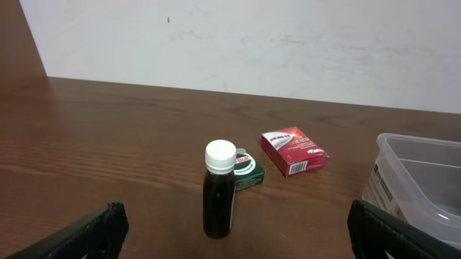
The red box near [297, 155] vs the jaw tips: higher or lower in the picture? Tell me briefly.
The red box near [297, 155] is higher in the picture.
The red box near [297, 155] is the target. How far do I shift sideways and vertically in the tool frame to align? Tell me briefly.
Move the gripper 9.8 cm right and 11.7 cm down.
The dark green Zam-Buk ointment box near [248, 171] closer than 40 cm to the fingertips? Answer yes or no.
Yes.
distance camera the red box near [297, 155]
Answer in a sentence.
From the viewpoint of this photo, the red box near [297, 155] is 35.1 cm away.
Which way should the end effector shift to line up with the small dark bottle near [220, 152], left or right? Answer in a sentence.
For alignment with the small dark bottle near [220, 152], the direction of travel is left.
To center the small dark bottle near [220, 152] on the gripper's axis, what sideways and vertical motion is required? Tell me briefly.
Move 1.0 cm left and 4.1 cm down.
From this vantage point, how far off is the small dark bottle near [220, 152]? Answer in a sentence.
From where the picture was taken, the small dark bottle near [220, 152] is about 21.4 cm away.
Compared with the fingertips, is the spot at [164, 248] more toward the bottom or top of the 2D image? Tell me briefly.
The spot at [164, 248] is nearer the bottom of the 2D image than the fingertips.
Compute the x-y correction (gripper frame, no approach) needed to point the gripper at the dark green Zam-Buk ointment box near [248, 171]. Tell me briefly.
Shift 2.4 cm right and 12.2 cm down.
